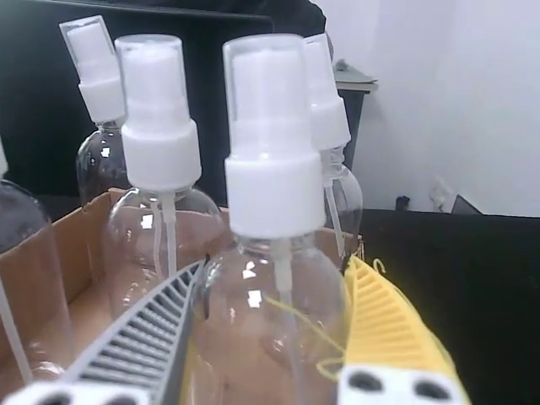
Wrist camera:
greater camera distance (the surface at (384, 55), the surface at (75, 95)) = the surface at (384, 55)
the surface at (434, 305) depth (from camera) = 24 cm
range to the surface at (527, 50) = 92 cm
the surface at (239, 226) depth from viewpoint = 10 cm
